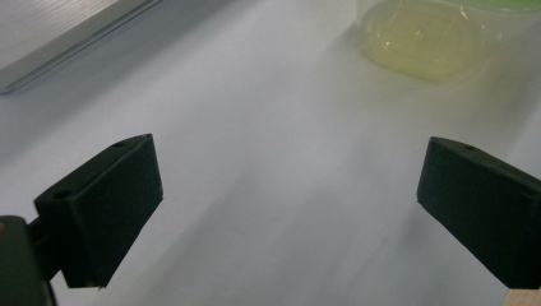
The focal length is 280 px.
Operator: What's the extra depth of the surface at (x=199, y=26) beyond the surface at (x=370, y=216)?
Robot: Roughly 6.0 cm.
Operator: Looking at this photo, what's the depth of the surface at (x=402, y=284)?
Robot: Roughly 10.9 cm.
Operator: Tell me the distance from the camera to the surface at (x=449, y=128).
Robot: Roughly 14.0 cm.
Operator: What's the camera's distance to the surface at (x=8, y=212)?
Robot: Roughly 13.2 cm.
